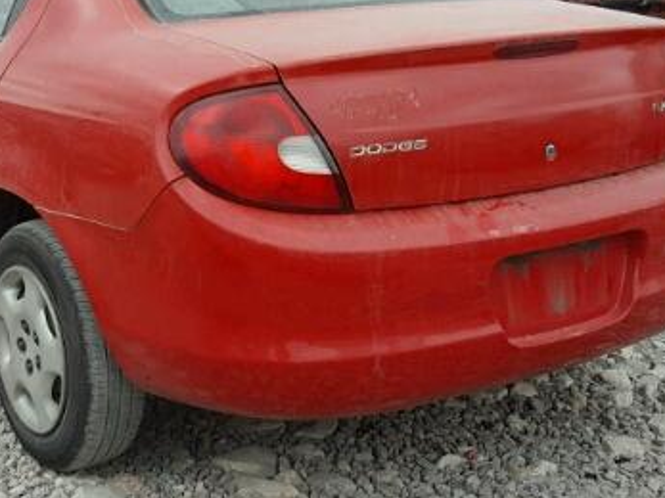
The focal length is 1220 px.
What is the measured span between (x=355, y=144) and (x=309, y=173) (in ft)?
0.35

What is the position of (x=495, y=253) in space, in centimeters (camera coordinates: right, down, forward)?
(32, 1, 246)

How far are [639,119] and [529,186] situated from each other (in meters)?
0.35

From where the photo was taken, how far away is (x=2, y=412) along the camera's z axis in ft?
10.5

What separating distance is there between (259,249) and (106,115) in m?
0.46

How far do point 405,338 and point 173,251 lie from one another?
482mm

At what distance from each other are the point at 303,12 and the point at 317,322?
2.60 feet

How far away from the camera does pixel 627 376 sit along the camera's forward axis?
3537 millimetres

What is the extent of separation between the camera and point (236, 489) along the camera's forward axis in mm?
2870

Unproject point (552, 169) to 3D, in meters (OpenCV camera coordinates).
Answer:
(0.46, -0.17, 2.58)

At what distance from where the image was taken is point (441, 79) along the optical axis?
2.45 metres

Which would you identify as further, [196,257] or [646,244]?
[646,244]

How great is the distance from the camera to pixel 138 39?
8.48ft

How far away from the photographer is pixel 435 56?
2.46 metres

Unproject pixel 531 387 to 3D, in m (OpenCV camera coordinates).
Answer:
(0.55, 0.38, 3.45)

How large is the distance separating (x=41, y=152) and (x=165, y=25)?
0.39 meters

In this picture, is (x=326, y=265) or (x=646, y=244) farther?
(x=646, y=244)

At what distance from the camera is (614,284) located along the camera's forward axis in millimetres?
2704

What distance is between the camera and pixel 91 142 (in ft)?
8.20

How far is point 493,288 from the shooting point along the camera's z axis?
249 cm

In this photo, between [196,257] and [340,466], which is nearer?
[196,257]
